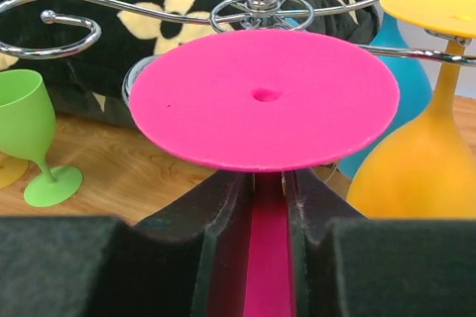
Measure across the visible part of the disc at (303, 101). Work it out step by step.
Real size ≈ 7.2 cm
Opposite edges: (130, 101), (398, 101)
Size in the image = 398 - 130 = 268 px
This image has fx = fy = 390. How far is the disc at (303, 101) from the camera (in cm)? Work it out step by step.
Distance = focal length * real size / size in the image = 390 * 7.2 / 268 = 10.5 cm
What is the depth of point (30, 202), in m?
0.514
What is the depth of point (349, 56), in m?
0.127
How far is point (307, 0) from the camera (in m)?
0.516
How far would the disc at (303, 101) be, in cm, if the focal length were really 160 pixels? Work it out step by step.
Distance = focal length * real size / size in the image = 160 * 7.2 / 268 = 4.3 cm
